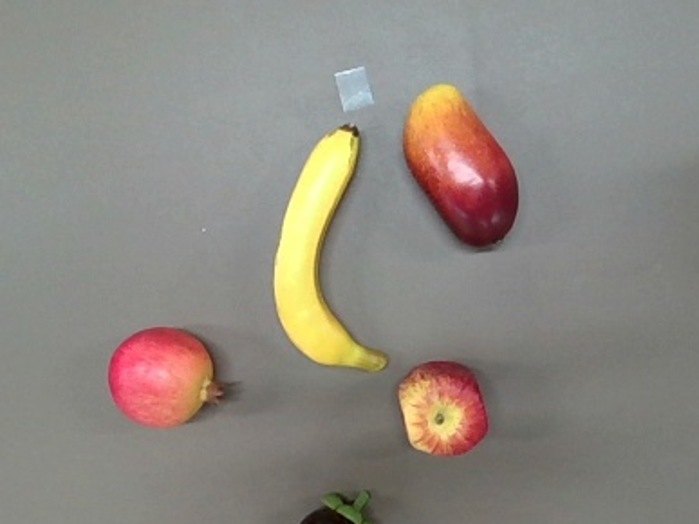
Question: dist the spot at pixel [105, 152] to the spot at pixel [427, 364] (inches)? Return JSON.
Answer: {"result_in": 12.0}

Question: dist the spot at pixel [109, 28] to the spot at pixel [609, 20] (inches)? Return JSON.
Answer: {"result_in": 15.0}

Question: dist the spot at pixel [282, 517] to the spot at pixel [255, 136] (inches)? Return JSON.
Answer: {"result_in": 12.5}

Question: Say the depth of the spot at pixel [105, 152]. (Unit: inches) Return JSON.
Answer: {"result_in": 22.5}

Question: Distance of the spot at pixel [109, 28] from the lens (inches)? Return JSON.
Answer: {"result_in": 22.2}

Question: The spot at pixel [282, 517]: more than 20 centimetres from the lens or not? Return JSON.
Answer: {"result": true}

